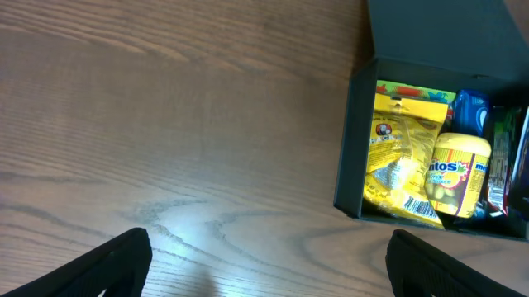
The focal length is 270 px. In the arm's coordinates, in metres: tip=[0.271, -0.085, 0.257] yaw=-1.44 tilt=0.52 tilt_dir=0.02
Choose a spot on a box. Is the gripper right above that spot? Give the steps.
Box: at (450, 45)
Where the gripper would land: (252, 185)
Error right in the image ≈ 0.229 m
Error up in the image ≈ 0.171 m
Image right, in the arm's axes = (cos(yaw), sin(yaw)) = (cos(-1.44), sin(-1.44)) = (0.130, -0.991)
Image up, in the arm's axes = (-sin(yaw), cos(yaw)) = (0.991, 0.130)
Move = error right × image right + error up × image up = 0.229 × (0.130, -0.991) + 0.171 × (0.991, 0.130) = (0.199, -0.205) m
New position = tip + move = (0.271, -0.085) + (0.199, -0.205) = (0.470, -0.290) m
Distance to move = √(0.199² + (-0.205)²) = 0.286 m
Lined up (within 0.02 m)? 0.286 ≥ 0.02, so no
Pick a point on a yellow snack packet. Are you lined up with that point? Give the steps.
Yellow snack packet: at (408, 119)
Where the gripper would land: (252, 185)
Error right in the image ≈ 0.191 m
Error up in the image ≈ 0.086 m
Image right, in the arm's axes = (cos(yaw), sin(yaw)) = (cos(-1.44), sin(-1.44)) = (0.130, -0.991)
Image up, in the arm's axes = (-sin(yaw), cos(yaw)) = (0.991, 0.130)
Move = error right × image right + error up × image up = 0.191 × (0.130, -0.991) + 0.086 × (0.991, 0.130) = (0.110, -0.178) m
New position = tip + move = (0.271, -0.085) + (0.110, -0.178) = (0.381, -0.263) m
Distance to move = √(0.110² + (-0.178)²) = 0.209 m
Lined up (within 0.02 m)? 0.209 ≥ 0.02, so no
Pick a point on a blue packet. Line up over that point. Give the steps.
Blue packet: at (471, 102)
Where the gripper would land: (252, 185)
Error right in the image ≈ 0.280 m
Error up in the image ≈ 0.110 m
Image right, in the arm's axes = (cos(yaw), sin(yaw)) = (cos(-1.44), sin(-1.44)) = (0.130, -0.991)
Image up, in the arm's axes = (-sin(yaw), cos(yaw)) = (0.991, 0.130)
Move = error right × image right + error up × image up = 0.280 × (0.130, -0.991) + 0.110 × (0.991, 0.130) = (0.145, -0.263) m
New position = tip + move = (0.271, -0.085) + (0.145, -0.263) = (0.416, -0.348) m
Distance to move = √(0.145² + (-0.263)²) = 0.300 m
Lined up before the move (within 0.02 m)? 0.300 ≥ 0.02, so no
